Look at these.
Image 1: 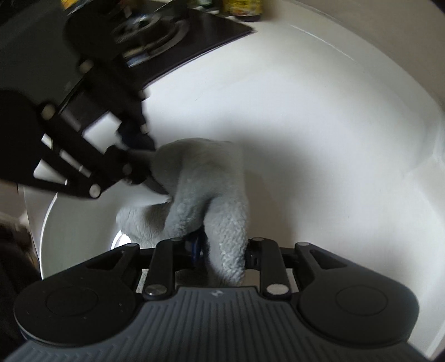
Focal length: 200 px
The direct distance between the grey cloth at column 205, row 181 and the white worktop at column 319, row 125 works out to 0.205 m.
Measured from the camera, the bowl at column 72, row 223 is 0.217 m away.
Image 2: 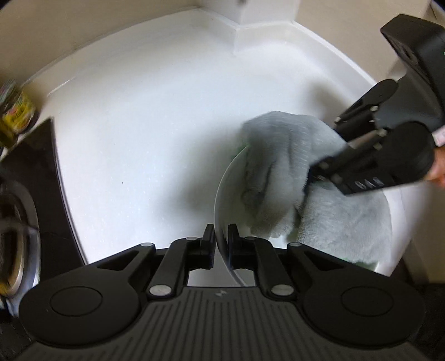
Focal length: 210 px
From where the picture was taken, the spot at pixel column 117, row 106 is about 0.273 m away.
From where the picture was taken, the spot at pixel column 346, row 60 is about 0.318 m away.
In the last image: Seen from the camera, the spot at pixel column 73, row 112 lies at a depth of 0.264 m.
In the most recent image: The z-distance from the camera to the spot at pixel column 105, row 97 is 0.278 m.
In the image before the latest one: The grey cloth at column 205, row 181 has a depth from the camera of 0.109 m.
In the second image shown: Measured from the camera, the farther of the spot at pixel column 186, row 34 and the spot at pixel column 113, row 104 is the spot at pixel column 186, row 34.
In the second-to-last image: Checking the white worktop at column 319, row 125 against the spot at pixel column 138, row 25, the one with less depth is the white worktop at column 319, row 125.
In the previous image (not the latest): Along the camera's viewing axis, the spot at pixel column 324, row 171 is 0.218 m out.
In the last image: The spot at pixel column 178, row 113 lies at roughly 0.274 m from the camera.
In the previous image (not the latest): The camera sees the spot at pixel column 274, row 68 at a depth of 0.285 m.
